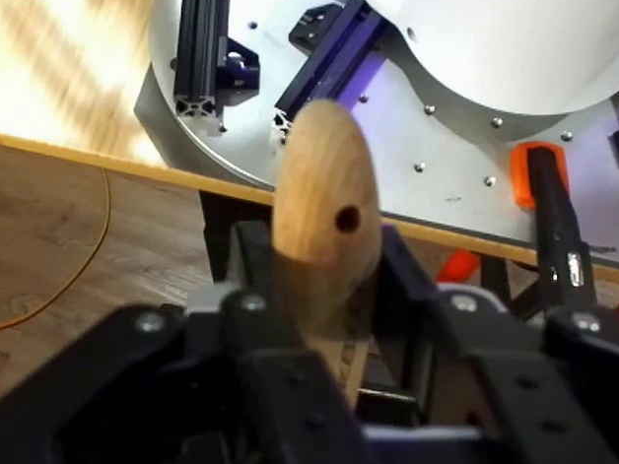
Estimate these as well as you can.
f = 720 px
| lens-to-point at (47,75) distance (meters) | 0.46 |
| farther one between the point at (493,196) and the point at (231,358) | point at (493,196) |
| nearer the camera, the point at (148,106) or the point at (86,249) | point at (148,106) |
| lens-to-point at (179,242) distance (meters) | 1.35 |
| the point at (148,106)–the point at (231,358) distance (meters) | 0.36 |
